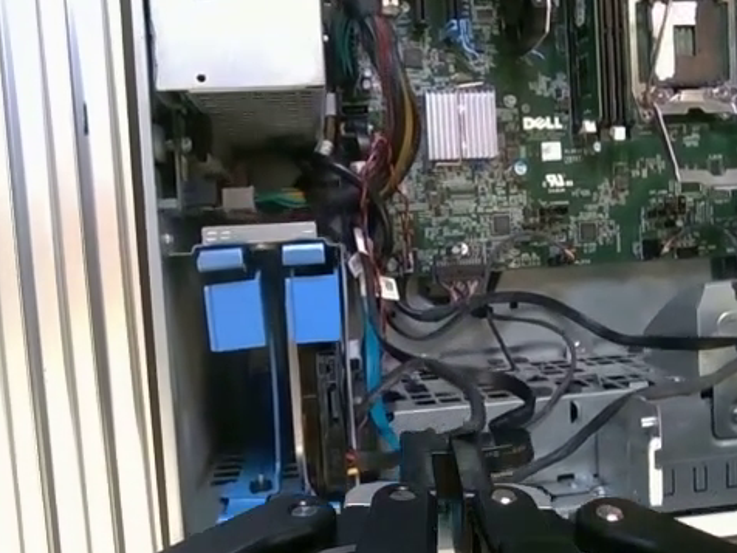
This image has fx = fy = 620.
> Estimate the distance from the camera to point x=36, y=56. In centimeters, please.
about 37 cm
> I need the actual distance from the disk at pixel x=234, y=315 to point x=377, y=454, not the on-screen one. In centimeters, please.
about 8 cm
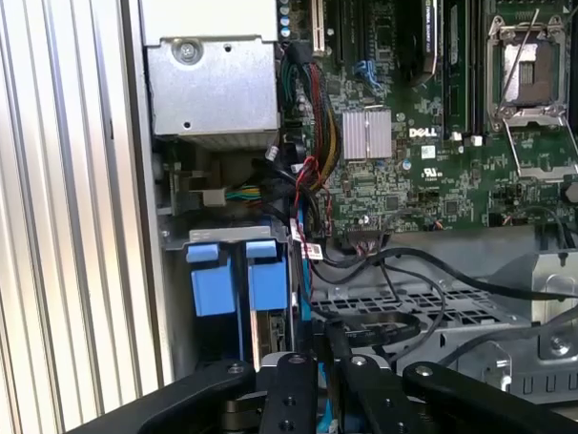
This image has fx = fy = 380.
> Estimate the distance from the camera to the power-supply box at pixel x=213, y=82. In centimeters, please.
about 19 cm
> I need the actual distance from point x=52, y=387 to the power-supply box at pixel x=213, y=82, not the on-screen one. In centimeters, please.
about 34 cm
